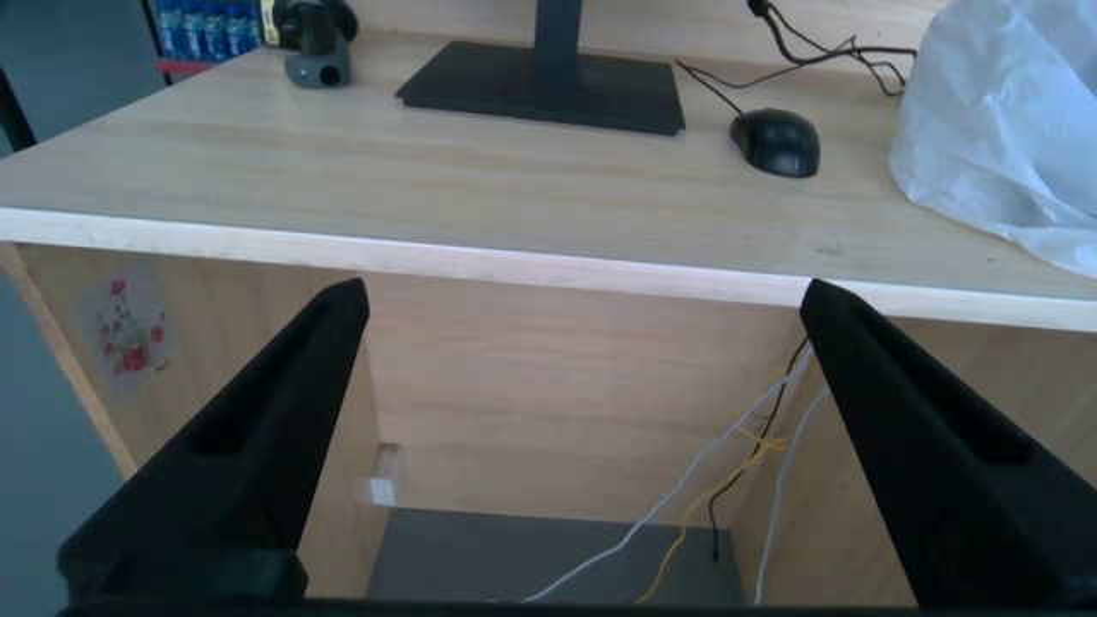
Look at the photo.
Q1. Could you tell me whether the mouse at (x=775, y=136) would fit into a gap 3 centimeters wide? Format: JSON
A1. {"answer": false}

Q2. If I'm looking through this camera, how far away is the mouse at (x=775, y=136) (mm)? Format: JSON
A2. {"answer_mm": 372}

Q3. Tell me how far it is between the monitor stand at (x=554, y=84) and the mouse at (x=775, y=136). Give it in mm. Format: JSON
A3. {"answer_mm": 187}

